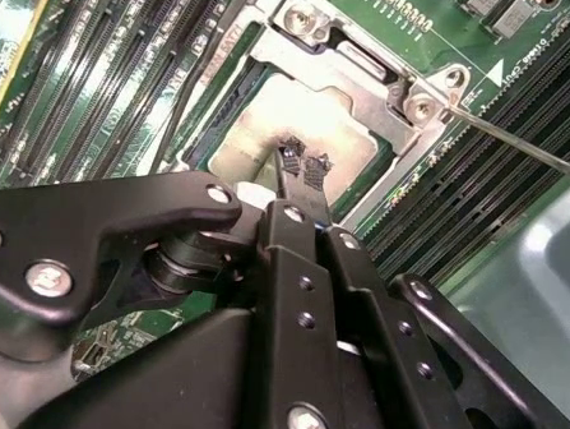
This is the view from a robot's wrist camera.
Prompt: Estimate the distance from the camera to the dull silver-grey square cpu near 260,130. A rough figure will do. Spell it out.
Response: fifteen centimetres

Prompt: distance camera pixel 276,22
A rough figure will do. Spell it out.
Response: fourteen centimetres

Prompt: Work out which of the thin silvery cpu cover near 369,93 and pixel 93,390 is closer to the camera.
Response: pixel 93,390

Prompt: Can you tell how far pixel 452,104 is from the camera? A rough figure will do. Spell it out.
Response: sixteen centimetres

